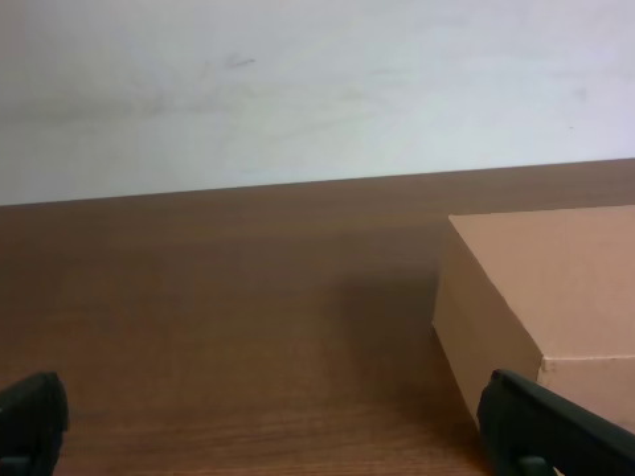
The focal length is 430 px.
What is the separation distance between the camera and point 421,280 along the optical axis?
0.41 meters

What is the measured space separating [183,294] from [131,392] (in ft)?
0.39

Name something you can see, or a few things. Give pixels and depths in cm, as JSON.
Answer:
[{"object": "pale wall", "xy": [252, 91], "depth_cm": 56.0}]

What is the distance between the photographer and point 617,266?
9.97 inches

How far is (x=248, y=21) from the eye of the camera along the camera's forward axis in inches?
20.39

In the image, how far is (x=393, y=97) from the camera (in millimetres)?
581

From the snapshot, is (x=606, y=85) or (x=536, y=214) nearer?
(x=536, y=214)

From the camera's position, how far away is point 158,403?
0.30 m

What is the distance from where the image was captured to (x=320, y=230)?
504mm

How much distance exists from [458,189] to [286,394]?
0.39m

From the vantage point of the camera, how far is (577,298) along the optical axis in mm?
231

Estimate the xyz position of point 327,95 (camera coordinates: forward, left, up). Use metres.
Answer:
(0.572, -0.012, 0.188)

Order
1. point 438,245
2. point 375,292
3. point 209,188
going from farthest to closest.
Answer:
point 209,188 → point 438,245 → point 375,292

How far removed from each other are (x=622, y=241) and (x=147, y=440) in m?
0.32

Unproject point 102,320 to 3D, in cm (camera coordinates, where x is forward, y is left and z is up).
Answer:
(37.4, 19.6, -7.5)

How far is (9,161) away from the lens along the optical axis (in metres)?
0.58

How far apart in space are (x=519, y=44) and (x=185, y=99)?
0.43 metres

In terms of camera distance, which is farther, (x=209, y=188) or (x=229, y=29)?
(x=209, y=188)
